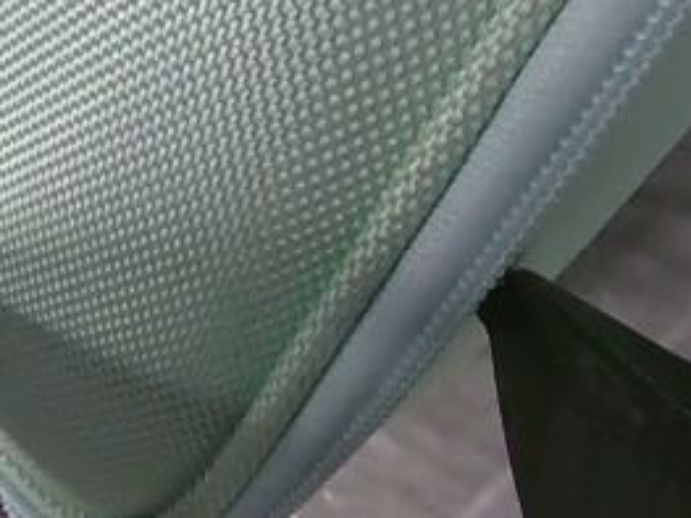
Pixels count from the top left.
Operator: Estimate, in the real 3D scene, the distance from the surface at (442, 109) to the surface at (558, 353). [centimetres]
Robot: approximately 3.6 cm
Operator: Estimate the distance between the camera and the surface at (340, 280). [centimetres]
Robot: approximately 11.3 cm
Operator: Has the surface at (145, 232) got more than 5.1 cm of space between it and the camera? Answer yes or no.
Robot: yes
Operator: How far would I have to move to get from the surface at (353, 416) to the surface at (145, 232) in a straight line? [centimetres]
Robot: approximately 3.2 cm
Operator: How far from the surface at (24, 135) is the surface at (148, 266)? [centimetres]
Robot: approximately 2.2 cm
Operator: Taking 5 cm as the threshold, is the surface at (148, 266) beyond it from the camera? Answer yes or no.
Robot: yes
